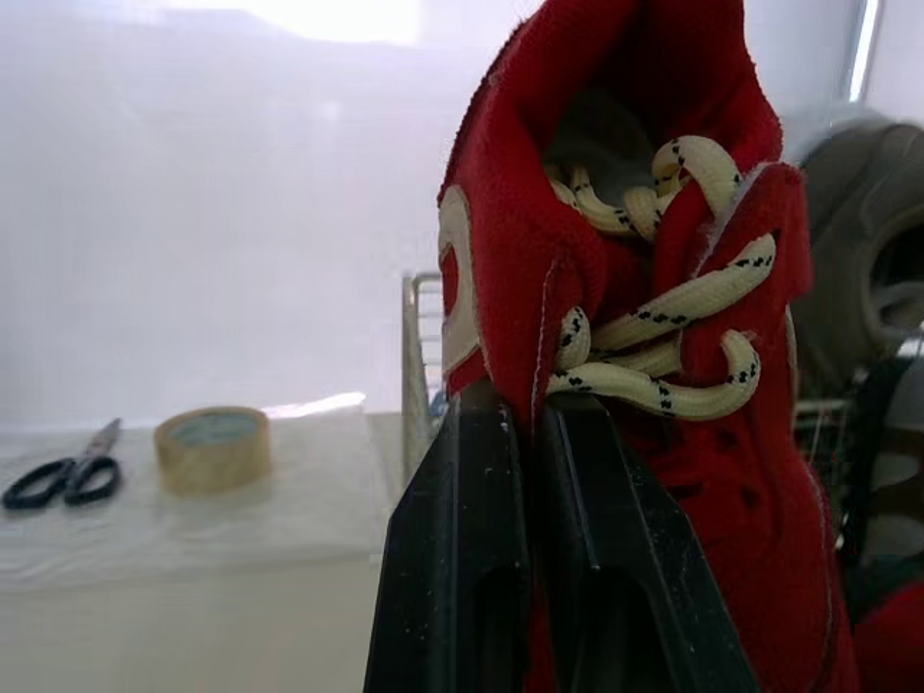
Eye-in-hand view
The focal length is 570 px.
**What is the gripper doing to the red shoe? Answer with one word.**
Grasping

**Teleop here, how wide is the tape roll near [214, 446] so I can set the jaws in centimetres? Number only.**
10.0

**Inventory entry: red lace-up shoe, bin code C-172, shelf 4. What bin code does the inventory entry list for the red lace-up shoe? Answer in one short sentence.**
The bin code is C-172.

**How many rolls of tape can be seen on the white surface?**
One roll

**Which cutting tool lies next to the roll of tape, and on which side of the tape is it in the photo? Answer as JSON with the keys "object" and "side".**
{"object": "scissors", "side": "left"}

